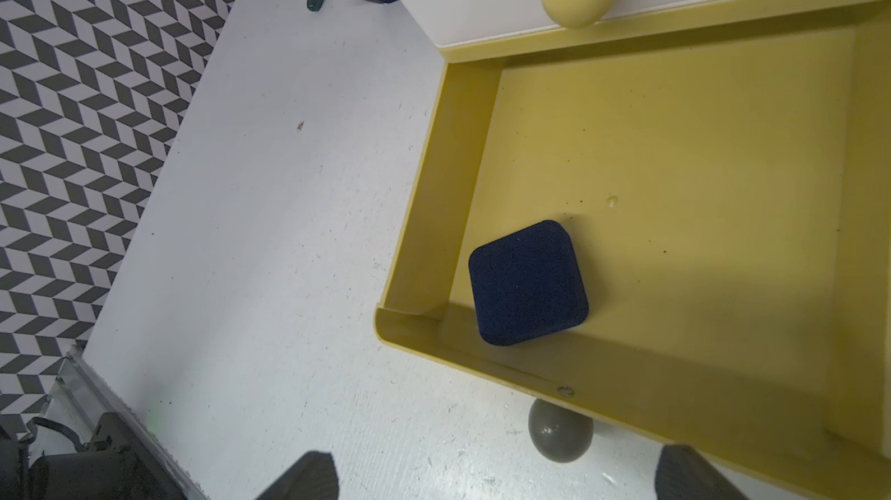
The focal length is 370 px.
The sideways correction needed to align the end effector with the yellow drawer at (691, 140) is 10.7 centimeters to the right.
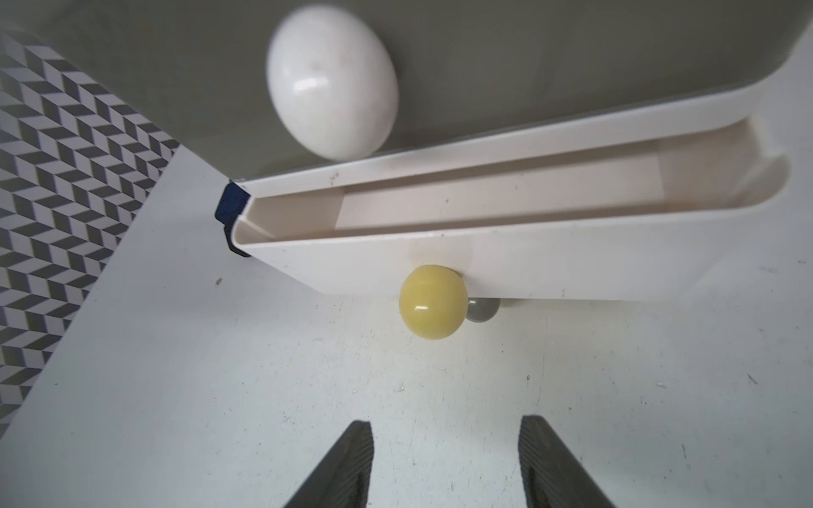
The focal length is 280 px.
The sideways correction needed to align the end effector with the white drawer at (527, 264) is 3.2 centimeters to the right.
